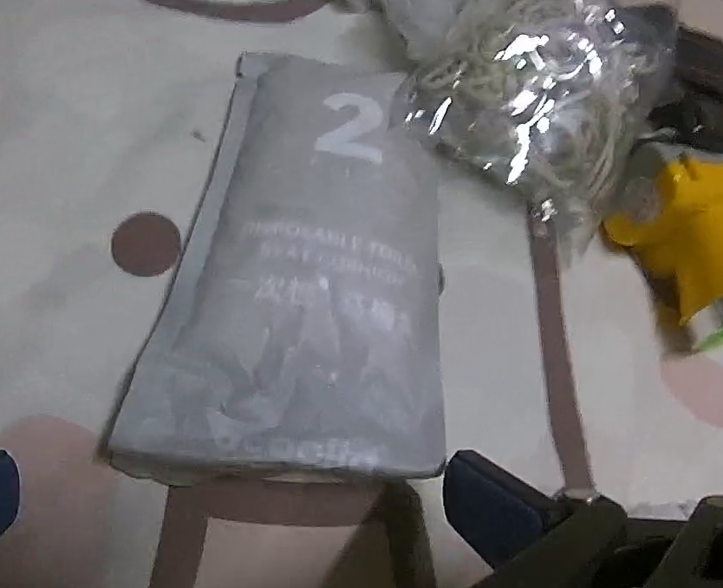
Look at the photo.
The spot at 555,143 has a depth from the camera of 8.0in.
Between the spot at 479,196 and the spot at 383,218, the one more in the foreground is the spot at 383,218.
The segment joining the spot at 555,143 and the spot at 557,76 has a length of 0.9in.
The spot at 407,257 is at a depth of 6.9in.
